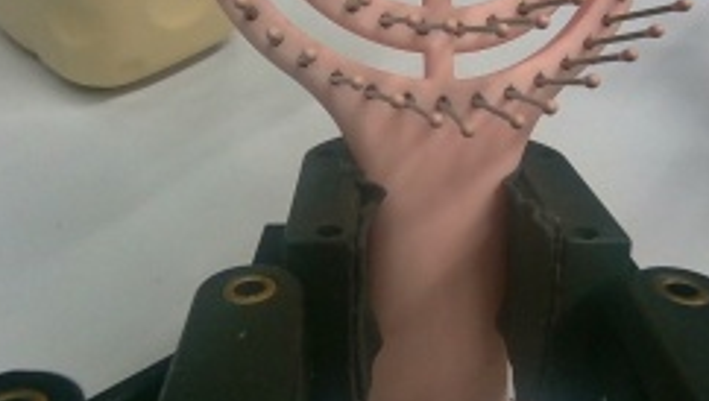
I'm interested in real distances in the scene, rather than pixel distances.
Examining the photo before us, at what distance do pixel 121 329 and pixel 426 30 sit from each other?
0.461 ft

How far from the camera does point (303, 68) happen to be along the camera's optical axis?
7.8 cm

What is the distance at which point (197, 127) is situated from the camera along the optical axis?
0.238 metres

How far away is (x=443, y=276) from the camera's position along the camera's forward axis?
0.290ft

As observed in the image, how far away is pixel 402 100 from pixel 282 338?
32 millimetres

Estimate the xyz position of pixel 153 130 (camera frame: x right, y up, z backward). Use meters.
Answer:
(-0.073, 0.026, -0.234)

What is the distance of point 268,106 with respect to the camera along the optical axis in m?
0.252

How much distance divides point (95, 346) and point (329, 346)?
12.3cm

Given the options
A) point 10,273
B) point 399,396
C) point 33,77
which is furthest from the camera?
point 33,77

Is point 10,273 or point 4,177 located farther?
point 4,177

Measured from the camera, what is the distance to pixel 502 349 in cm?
9.0

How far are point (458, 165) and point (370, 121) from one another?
0.013 metres

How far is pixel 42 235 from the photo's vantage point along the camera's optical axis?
0.197 metres

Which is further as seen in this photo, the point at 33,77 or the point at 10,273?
the point at 33,77

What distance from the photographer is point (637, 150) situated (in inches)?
10.76

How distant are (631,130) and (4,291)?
0.252 metres

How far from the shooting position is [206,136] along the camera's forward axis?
23.6 cm

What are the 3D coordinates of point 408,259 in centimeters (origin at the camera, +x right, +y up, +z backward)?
(0.8, -0.8, -8.8)

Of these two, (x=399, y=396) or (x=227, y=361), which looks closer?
(x=227, y=361)

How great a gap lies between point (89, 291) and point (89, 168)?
0.049 meters

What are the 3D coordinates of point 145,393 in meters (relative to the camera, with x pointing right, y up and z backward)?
(-0.022, -0.020, -0.069)

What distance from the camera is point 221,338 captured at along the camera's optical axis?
0.212ft

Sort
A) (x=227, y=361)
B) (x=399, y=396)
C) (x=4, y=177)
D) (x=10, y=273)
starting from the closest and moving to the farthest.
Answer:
(x=227, y=361) → (x=399, y=396) → (x=10, y=273) → (x=4, y=177)
